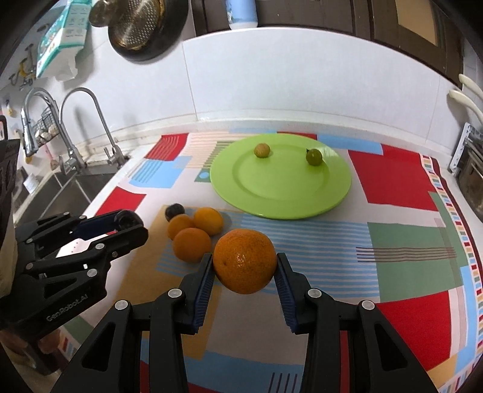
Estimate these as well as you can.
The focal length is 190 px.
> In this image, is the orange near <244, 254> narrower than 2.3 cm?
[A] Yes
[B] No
B
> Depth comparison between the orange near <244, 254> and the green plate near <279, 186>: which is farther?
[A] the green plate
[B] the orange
A
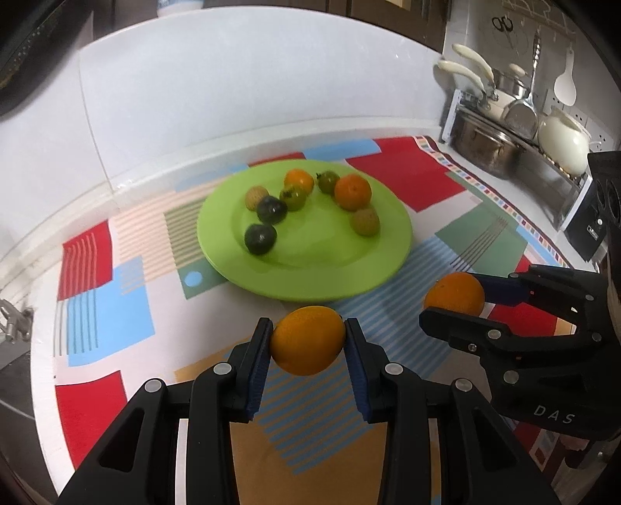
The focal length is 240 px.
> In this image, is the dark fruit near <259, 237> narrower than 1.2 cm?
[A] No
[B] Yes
A
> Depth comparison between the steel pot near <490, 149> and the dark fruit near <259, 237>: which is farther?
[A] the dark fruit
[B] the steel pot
B
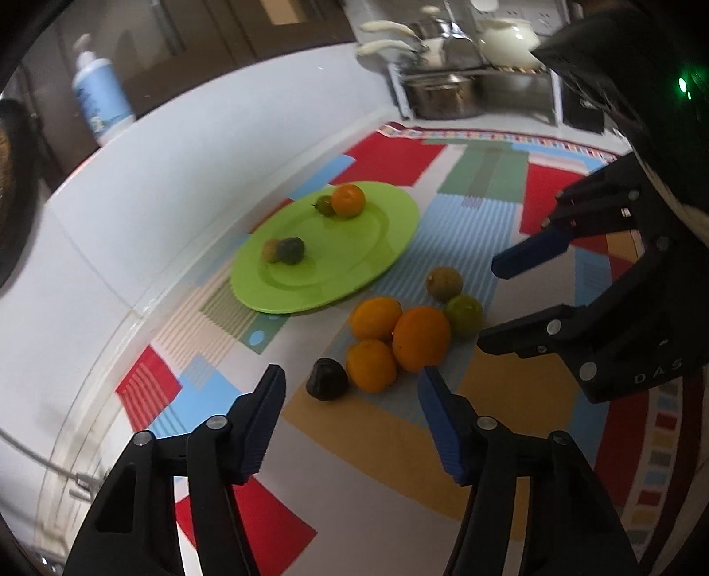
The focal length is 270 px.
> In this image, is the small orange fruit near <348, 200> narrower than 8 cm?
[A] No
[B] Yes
B
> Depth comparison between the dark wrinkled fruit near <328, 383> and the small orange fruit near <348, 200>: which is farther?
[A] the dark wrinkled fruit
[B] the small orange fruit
B
